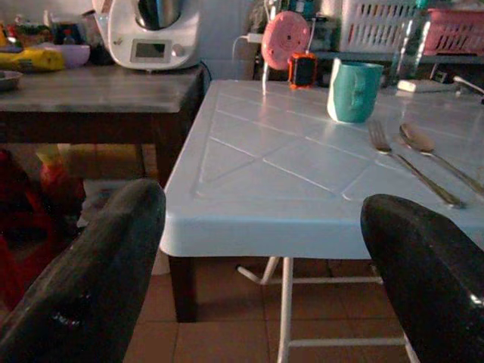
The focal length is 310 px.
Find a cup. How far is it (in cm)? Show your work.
Pixel: (355, 81)
Edges: (329, 88), (376, 96)
Size in pixels = sqrt((376 - 329)**2 + (96 - 88)**2) = 48 px
True size ~ 7.3 cm
Depth = focal length * true size / size in pixels = 310 * 7.3 / 48 = 47.1 cm
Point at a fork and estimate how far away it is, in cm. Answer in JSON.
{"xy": [376, 134], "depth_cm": 45.5}
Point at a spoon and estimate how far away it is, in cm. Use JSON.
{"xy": [416, 139], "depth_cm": 40.7}
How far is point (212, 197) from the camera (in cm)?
28.0
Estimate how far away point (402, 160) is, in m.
0.37
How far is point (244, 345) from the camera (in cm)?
90.7
